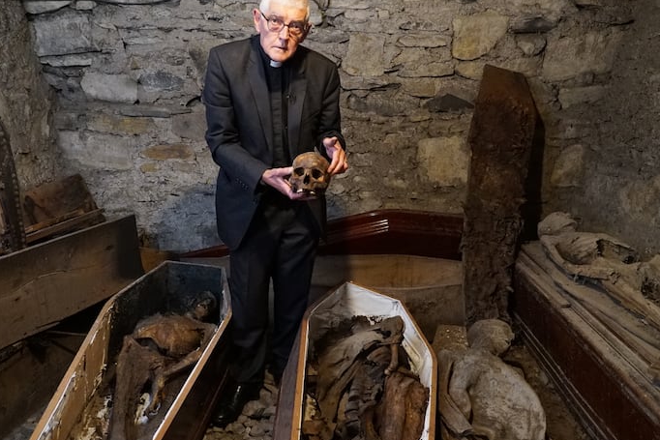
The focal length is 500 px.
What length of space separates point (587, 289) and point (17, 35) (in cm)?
331

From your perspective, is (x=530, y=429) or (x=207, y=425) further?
(x=207, y=425)

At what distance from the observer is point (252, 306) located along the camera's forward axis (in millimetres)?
2359

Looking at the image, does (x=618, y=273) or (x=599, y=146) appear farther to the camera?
(x=599, y=146)

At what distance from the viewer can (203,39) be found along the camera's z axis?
113 inches

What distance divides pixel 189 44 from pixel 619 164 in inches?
99.7

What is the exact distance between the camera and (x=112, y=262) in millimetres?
2737

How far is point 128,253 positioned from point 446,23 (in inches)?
86.5

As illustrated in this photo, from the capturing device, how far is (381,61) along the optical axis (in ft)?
9.48

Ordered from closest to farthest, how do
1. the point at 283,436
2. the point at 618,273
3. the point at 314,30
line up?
the point at 283,436, the point at 618,273, the point at 314,30

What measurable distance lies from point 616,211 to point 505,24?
122 cm

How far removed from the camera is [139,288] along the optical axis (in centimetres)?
252

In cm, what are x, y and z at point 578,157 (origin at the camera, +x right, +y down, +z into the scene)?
(153, -39, 308)

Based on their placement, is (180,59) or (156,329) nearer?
(156,329)

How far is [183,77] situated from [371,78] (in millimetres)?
1110

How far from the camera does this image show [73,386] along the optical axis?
2.00 meters

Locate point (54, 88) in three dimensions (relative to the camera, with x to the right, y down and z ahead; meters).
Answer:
(-1.71, -0.82, 3.13)

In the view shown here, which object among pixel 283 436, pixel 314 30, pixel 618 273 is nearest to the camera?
pixel 283 436

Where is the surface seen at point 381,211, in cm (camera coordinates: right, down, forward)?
(33, -6, 317)

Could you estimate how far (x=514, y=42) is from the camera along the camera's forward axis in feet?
9.33

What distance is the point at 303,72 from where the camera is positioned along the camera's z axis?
2035 mm

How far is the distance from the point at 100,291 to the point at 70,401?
2.71ft

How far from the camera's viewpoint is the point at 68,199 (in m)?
2.84
